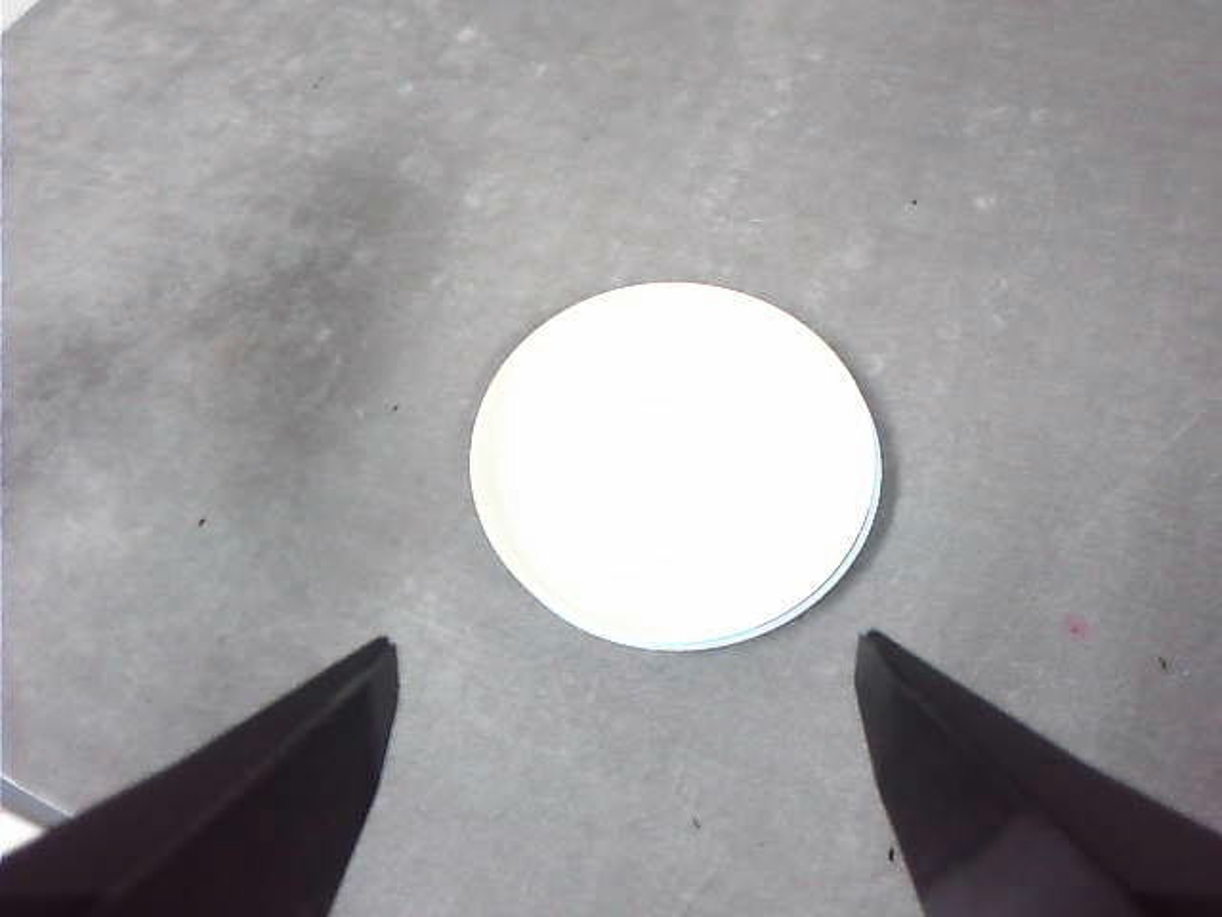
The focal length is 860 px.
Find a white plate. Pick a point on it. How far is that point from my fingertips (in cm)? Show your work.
Where the fingertips would meet: at (633, 662), depth ≈ 12.3 cm
White plate: at (676, 459), depth ≈ 46.3 cm
Forward = object depth - fingertip depth = 46.3 - 12.3 = 34.0 cm
Right of the fingertips ≈ 2.6 cm
Down from the fingertips ≈ -2.8 cm
Total distance = √(forward² + right² + down²) = √(34.0² + 2.6² + (-2.8)²) = 34.2 cm
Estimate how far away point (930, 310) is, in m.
0.49
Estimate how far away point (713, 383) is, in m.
0.48
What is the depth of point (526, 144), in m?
0.61
